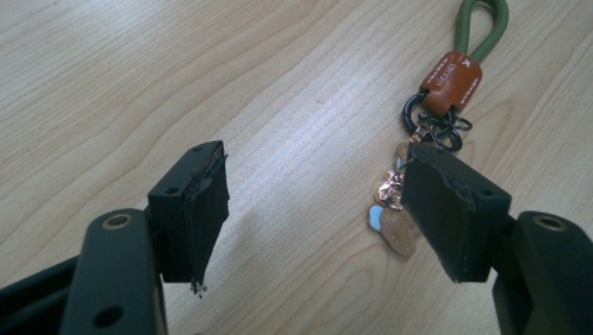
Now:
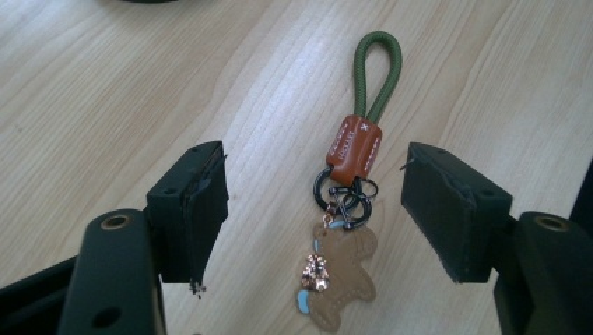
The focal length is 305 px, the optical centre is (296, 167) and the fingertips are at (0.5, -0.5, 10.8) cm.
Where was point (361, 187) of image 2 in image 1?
[454, 120]
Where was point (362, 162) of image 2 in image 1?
[460, 95]
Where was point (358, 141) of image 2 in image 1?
[458, 74]
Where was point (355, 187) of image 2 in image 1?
[449, 118]
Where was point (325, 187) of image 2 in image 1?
[415, 112]
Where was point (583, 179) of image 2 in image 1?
out of view
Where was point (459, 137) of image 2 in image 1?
[561, 103]
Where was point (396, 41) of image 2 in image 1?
[504, 2]
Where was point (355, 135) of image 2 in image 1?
[456, 68]
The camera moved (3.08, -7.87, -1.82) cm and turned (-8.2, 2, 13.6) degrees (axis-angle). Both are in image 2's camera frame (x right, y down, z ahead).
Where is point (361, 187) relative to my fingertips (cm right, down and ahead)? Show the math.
Match in image 1: (454, 120)
Lens distortion: small
Corrected for the turn = (454, 120) rotated by (8.2, -2, -13.6) degrees = (426, 39)
Shift in y = 39 − 187 = -148 px
Pixels from centre = 39 − 167 = -128 px
Depth = (focal length × move down − pixels from centre × move ahead) ÷ shift = (305 × (-7.87) − (-128) × (-1.82)) ÷ (-148) = (-2400.35 − 232.96) ÷ (-148) = -2633.31 ÷ (-148) = 17.8 cm
Right of the camera = (x − centre x) × depth ÷ focal length = (361 − 296) × 17.8 ÷ 305 = 3.8 cm
Down from the camera = (y − centre y) × depth ÷ focal length = (187 − 167) × 17.8 ÷ 305 = 1.2 cm
Offset = (right, down, depth) − fingertips = (3.8, 1.2, 17.8) − (0.5, -0.5, 10.8) = (3.3, 1.7, 7.0) cm
Between the fingers? no
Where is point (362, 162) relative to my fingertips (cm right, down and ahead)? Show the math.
Match in image 1: (460, 95)
Lens distortion: small
Corrected for the turn = (460, 95) rotated by (8.2, -2, -13.6) degrees = (428, 12)
Shift in y = 12 − 162 = -150 px
Pixels from centre = 12 − 167 = -155 px
Depth = (focal length × move down − pixels from centre × move ahead) ÷ shift = (305 × (-7.87) − (-155) × (-1.82)) ÷ (-150) = (-2400.35 − 282.1) ÷ (-150) = -2682.45 ÷ (-150) = 17.9 cm
Right of the camera = (x − centre x) × depth ÷ focal length = (362 − 296) × 17.9 ÷ 305 = 3.9 cm
Down from the camera = (y − centre y) × depth ÷ focal length = (162 − 167) × 17.9 ÷ 305 = -0.3 cm
Offset = (right, down, depth) − fingertips = (3.9, -0.3, 17.9) − (0.5, -0.5, 10.8) = (3.4, 0.2, 7.1) cm
Between the fingers? no
